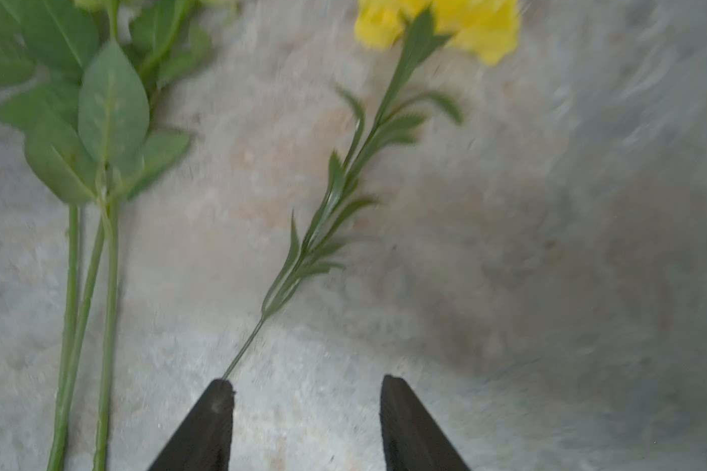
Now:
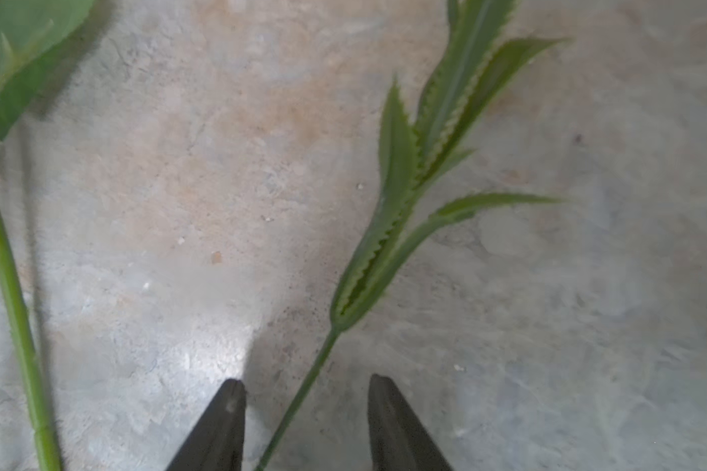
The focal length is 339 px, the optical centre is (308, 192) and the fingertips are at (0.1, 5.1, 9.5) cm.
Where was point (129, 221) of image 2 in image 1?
[177, 251]
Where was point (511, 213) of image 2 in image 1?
[361, 278]
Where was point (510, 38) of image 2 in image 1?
[363, 195]
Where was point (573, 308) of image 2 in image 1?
[386, 332]
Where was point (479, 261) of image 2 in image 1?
[342, 300]
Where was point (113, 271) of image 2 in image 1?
[163, 275]
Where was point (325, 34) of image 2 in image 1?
[286, 178]
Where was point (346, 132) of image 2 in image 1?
[288, 225]
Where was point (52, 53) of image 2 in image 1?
[161, 167]
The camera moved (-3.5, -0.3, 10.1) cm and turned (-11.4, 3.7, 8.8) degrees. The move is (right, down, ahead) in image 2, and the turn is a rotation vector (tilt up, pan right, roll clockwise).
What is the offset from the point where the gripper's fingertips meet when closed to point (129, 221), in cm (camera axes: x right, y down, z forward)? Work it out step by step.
In image 1: (177, 251)
Lens distortion: small, but non-square pixels can throw off triangulation
Depth by eye ≈ 10.6 cm
Right of the camera = (x − centre x) × depth ÷ focal length = (129 − 308) × 10.6 ÷ 339 = -5.6 cm
Down from the camera = (y − centre y) × depth ÷ focal length = (221 − 192) × 10.6 ÷ 339 = 0.9 cm
From the fingertips = (right, down, depth) − fingertips = (-5.6, 0.9, 10.6) − (0.1, 5.1, 9.5) = (-5.7, -4.2, 1.1) cm
Between the fingers? no
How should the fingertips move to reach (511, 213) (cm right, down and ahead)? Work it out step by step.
In image 1: (361, 278)
Lens distortion: small
Without the rotation = (361, 278) rotated by (11.4, -3.7, -8.8) degrees = (345, 202)
Shift in x = 345 − 511 = -166 px
Pixels from centre = 345 − 308 = 37 px
Depth = (focal length × move right − pixels from centre × move ahead) ÷ shift = (339 × (-3.5) − 37 × 10.1) ÷ (-166) = (-1186.5 − 373.7) ÷ (-166) = -1560.2 ÷ (-166) = 9.4 cm
Right of the camera = (x − centre x) × depth ÷ focal length = (511 − 308) × 9.4 ÷ 339 = 5.6 cm
Down from the camera = (y − centre y) × depth ÷ focal length = (213 − 192) × 9.4 ÷ 339 = 0.6 cm
From the fingertips = (right, down, depth) − fingertips = (5.6, 0.6, 9.4) − (0.1, 5.1, 9.5) = (5.5, -4.5, -0.1) cm
Between the fingers? no
